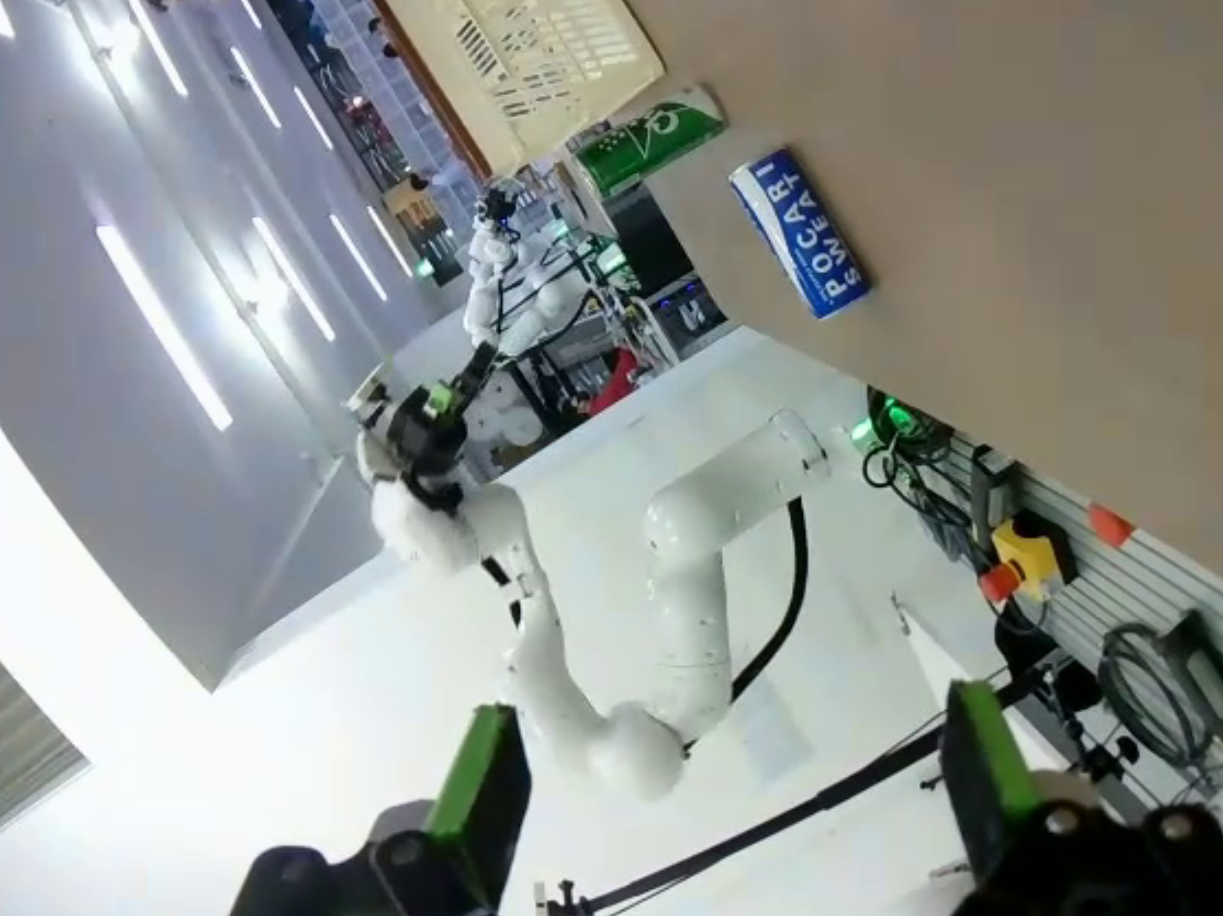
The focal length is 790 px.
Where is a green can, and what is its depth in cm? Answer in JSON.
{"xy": [633, 150], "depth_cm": 65.3}
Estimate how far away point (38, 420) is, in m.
1.784
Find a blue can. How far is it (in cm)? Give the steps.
Location: (773, 190)
Endpoints: (756, 161), (844, 306)
Apparent span = sqrt((844 - 756)^2 + (306 - 161)^2) = 170 px
Physical span: about 13.1 cm
Depth = focal length * physical span / apparent span = 790 * 13.1 / 170 = 60.9 cm
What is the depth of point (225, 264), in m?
3.669
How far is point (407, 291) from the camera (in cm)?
682.1
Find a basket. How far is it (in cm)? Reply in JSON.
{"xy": [506, 7], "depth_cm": 65.2}
